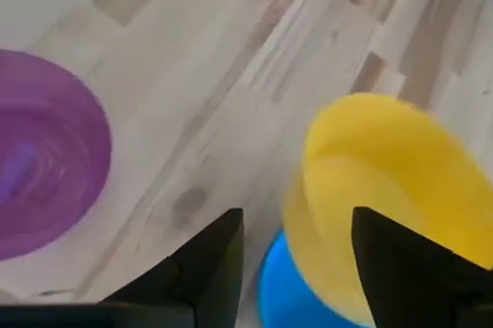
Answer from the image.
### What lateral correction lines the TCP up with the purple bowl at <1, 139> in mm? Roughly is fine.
Left by 181mm

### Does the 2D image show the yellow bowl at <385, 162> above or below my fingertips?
Above

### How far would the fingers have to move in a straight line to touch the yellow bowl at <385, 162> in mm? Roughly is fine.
121mm

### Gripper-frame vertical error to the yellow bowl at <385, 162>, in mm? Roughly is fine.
Down by 22mm

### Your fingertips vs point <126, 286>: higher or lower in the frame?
Higher

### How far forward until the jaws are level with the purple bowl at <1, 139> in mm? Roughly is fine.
133mm

